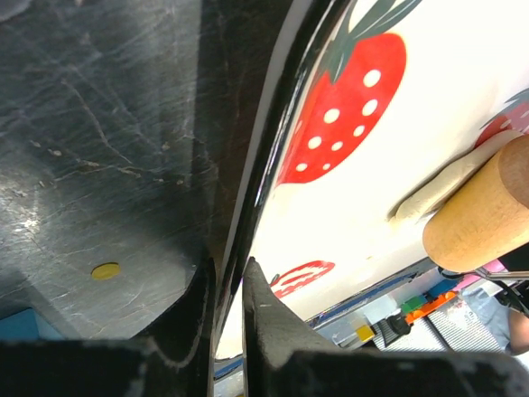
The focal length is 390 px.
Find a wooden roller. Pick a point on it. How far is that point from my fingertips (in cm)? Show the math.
Where the fingertips would meet: pixel (230, 267), depth ≈ 14.9 cm
Wooden roller: pixel (515, 201), depth ≈ 17.0 cm
Forward = object depth − fingertip depth = 17.0 − 14.9 = 2.1 cm
Right of the fingertips ≈ 12.5 cm
Down from the fingertips ≈ -2.6 cm
Distance = √(forward² + right² + down²) = √(2.1² + 12.5² + (-2.6)²) = 12.9 cm
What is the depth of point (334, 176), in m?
0.135
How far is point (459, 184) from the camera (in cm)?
19.7
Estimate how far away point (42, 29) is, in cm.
5.4
